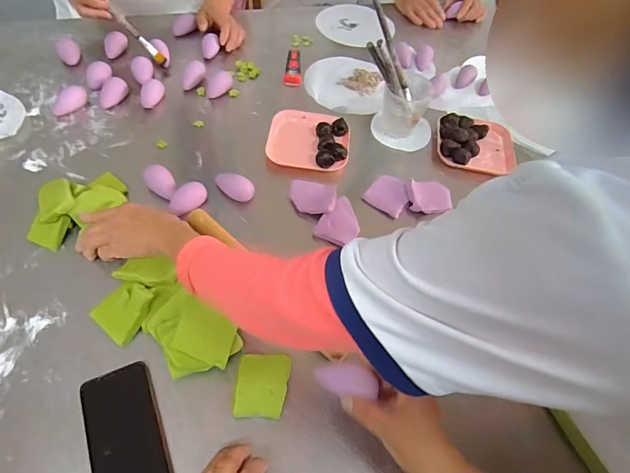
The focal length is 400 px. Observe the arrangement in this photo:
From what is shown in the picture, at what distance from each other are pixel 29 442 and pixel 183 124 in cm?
54.4

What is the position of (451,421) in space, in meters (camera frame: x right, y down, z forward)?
(0.188, 0.254, 0.549)

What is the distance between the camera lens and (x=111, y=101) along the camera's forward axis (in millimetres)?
756

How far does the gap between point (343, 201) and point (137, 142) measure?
0.386m

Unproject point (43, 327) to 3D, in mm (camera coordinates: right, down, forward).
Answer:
(-349, 116, 512)

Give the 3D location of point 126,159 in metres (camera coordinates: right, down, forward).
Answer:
(-0.324, -0.132, 0.687)

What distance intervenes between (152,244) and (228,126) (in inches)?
13.06

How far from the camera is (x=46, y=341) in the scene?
0.501 m

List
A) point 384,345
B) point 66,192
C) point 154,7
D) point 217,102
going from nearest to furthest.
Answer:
point 384,345 < point 66,192 < point 217,102 < point 154,7

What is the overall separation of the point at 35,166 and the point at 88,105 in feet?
0.544

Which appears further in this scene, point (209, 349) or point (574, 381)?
point (209, 349)

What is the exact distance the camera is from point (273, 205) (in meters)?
0.659

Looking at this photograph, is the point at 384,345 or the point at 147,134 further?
the point at 147,134

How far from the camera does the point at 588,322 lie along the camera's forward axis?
18.6 cm

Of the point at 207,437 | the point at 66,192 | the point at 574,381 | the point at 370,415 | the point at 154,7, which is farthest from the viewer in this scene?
the point at 154,7

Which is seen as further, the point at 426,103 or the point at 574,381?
the point at 426,103

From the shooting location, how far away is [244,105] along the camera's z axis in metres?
0.797

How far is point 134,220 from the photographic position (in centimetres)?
52.1

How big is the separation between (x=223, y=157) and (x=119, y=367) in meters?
0.383

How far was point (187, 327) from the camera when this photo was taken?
472 mm

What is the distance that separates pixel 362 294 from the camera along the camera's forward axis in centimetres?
26.3

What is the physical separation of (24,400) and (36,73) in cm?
67.6

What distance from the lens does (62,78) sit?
2.654 ft
